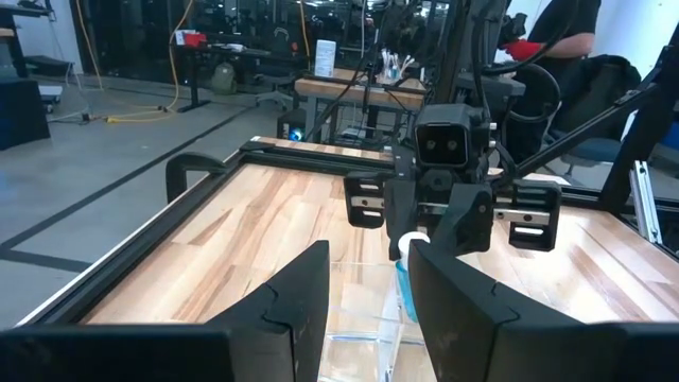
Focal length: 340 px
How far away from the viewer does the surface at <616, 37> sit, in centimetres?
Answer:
about 332.9 cm
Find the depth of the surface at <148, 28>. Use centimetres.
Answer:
about 444.0 cm
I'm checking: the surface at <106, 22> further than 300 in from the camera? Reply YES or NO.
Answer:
NO
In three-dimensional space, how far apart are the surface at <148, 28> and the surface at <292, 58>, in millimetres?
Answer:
about 1967 mm
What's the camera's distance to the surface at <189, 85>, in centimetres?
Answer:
about 469.6 cm
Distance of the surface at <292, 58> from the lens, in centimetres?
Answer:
about 430.9 cm
